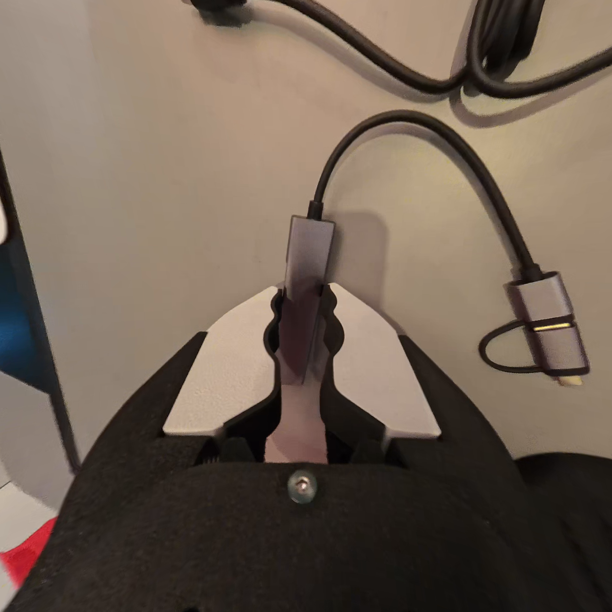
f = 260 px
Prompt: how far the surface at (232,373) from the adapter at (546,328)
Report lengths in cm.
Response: 13.3 centimetres

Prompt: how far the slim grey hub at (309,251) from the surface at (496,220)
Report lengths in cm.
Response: 8.4 centimetres

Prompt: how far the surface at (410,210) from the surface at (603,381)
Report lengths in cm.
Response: 12.2 centimetres

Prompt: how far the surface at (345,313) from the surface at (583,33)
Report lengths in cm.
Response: 12.6 centimetres

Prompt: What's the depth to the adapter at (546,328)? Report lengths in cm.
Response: 11.3 centimetres

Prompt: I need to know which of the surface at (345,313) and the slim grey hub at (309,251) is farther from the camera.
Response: the slim grey hub at (309,251)

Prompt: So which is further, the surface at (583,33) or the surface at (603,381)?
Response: the surface at (603,381)

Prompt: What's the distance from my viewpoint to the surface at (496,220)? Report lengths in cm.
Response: 11.3 centimetres

